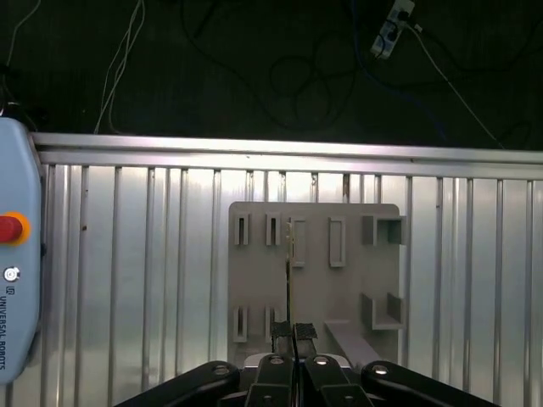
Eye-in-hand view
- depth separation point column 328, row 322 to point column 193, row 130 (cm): 84.0
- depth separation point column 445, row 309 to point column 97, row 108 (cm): 81.1
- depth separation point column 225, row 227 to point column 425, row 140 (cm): 87.2
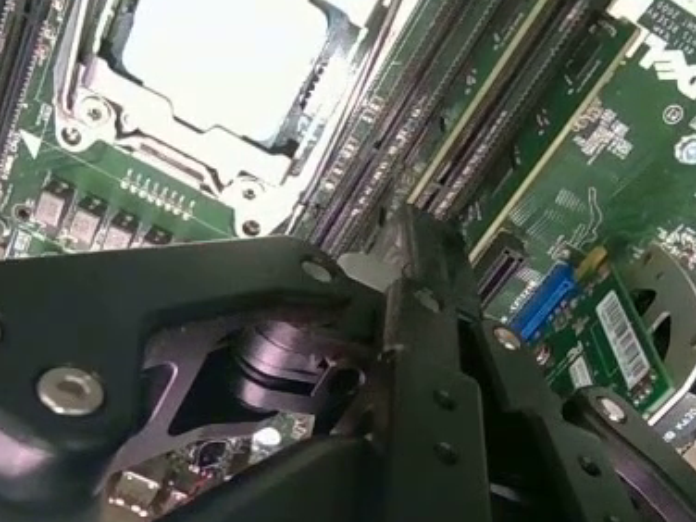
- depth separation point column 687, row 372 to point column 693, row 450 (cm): 9.0
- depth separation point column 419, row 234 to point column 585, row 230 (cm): 5.4
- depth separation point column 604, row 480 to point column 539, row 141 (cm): 8.0
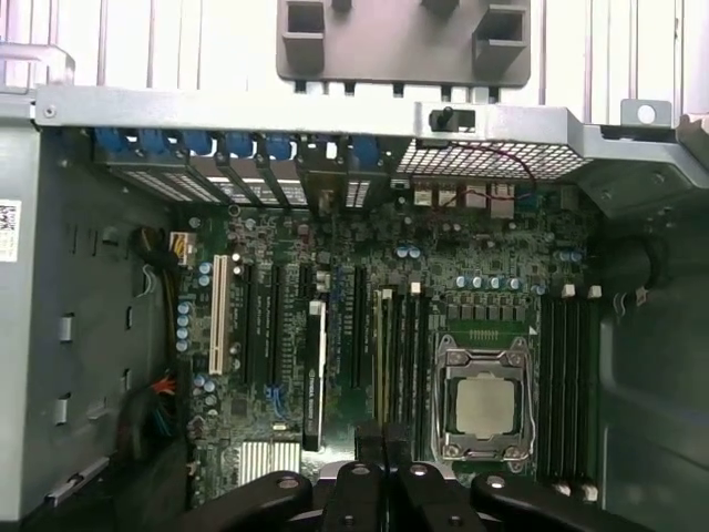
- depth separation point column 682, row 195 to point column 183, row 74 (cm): 12.7
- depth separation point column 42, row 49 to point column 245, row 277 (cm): 10.8
